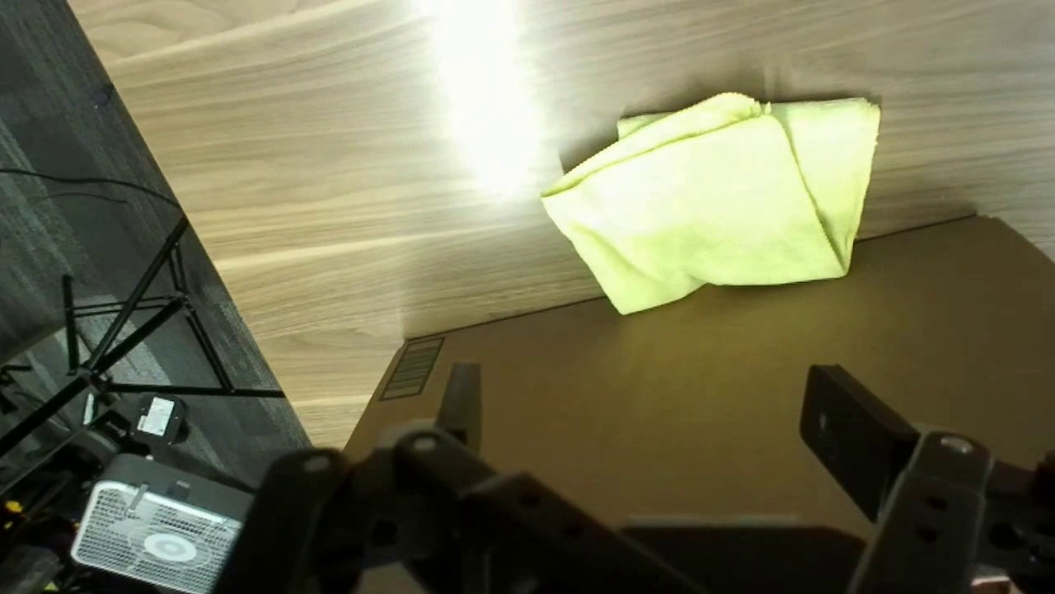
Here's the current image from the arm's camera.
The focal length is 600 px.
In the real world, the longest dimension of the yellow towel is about two hundred five millimetres.
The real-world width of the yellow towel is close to one hundred twenty-three millimetres.
